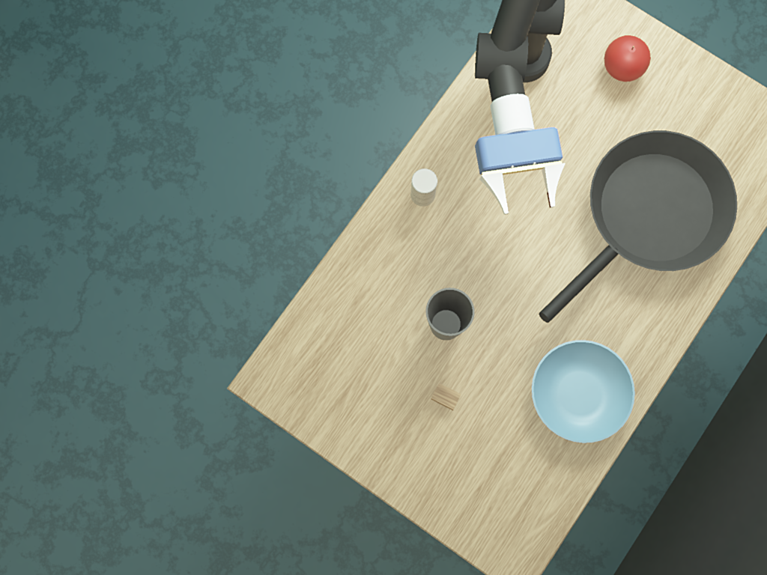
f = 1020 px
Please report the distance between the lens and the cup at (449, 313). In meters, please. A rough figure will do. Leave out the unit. 1.7
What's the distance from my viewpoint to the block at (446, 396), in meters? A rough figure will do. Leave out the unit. 1.6
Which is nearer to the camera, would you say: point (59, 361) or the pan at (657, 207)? pan at (657, 207)
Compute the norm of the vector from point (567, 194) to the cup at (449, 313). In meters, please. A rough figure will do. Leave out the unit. 0.3
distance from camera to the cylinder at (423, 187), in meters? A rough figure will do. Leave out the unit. 1.6
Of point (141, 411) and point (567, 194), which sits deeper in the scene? point (141, 411)
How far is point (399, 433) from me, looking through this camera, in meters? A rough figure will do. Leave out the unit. 1.6
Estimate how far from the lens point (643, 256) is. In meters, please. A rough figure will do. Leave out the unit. 1.7
